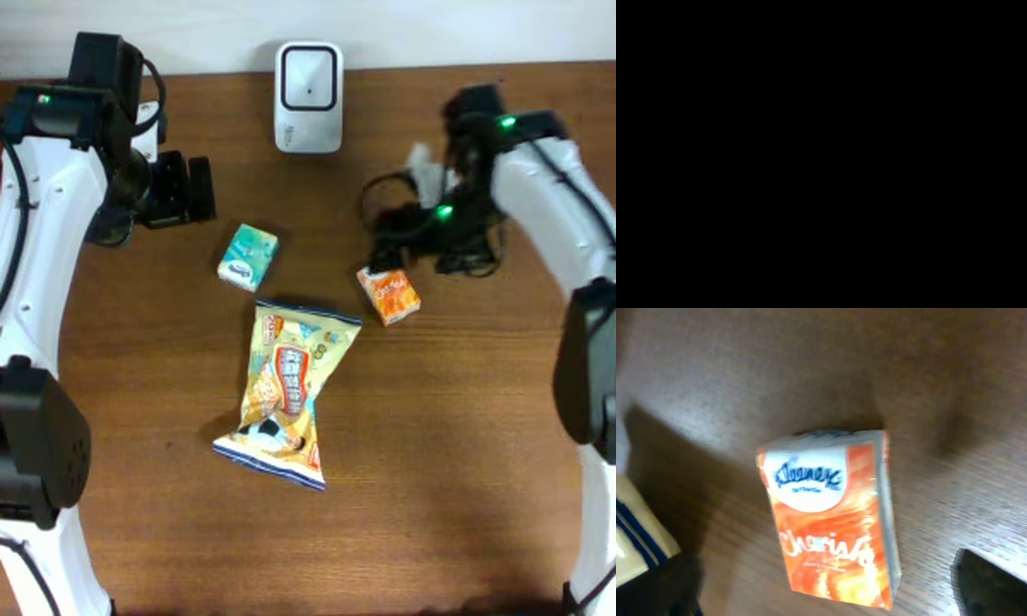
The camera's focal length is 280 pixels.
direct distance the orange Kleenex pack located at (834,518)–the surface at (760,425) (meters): 0.063
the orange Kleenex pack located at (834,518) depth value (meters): 0.106
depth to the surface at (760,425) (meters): 0.140
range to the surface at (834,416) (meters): 0.123
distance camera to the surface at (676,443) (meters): 0.167
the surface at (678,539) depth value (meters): 0.199
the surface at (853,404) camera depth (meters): 0.118
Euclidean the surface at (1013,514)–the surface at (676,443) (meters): 0.176
